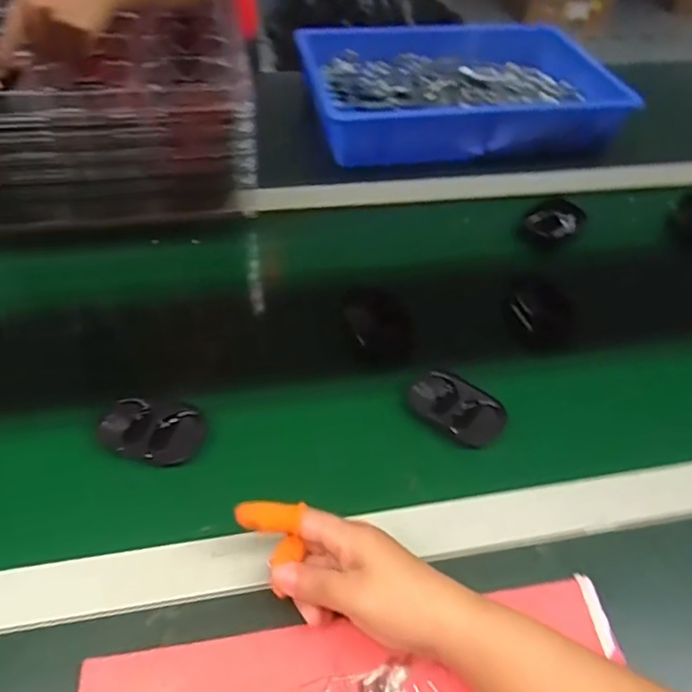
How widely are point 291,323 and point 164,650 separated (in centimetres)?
48.2

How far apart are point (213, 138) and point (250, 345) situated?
0.935 feet

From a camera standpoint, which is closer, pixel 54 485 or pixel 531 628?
pixel 531 628

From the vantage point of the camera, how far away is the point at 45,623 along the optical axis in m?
0.394

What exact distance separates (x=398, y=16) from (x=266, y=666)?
1.796 m

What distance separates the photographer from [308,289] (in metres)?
0.774

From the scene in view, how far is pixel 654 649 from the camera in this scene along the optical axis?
421 millimetres

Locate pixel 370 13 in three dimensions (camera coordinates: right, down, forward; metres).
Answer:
(0.072, -0.971, 1.716)

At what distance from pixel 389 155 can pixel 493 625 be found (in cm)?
59.2

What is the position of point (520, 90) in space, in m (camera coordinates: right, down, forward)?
(0.254, -0.371, 0.853)

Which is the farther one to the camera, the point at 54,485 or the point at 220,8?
the point at 220,8

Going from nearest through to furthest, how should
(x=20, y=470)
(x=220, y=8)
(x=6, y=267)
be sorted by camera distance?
(x=20, y=470), (x=6, y=267), (x=220, y=8)

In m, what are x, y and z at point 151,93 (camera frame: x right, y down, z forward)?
(-0.206, -0.268, 0.623)

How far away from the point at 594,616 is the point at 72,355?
2.190 ft

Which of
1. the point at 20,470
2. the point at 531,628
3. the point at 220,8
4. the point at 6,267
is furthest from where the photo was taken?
the point at 220,8

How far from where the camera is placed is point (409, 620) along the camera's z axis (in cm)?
34.5

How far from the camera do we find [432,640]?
341 millimetres

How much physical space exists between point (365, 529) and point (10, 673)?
9.63 inches

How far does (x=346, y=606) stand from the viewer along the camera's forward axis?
1.165 feet

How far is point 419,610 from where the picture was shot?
13.64 inches

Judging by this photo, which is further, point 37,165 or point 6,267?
point 6,267

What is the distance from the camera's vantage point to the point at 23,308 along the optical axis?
2.374ft

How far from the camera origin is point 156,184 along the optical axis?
658mm
